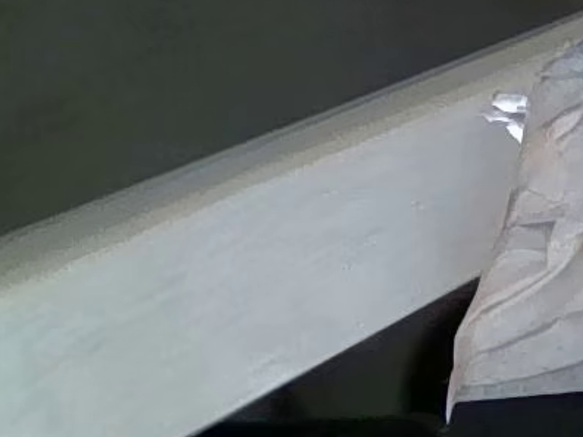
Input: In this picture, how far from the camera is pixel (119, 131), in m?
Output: 0.336 m.
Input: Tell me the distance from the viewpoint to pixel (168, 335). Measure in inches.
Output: Depth: 12.9 in.
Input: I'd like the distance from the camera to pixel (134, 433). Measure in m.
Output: 0.341 m or so.
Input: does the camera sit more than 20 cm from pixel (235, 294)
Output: Yes.
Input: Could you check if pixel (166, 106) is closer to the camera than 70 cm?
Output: Yes.
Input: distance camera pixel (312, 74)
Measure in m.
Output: I'd say 0.360 m.
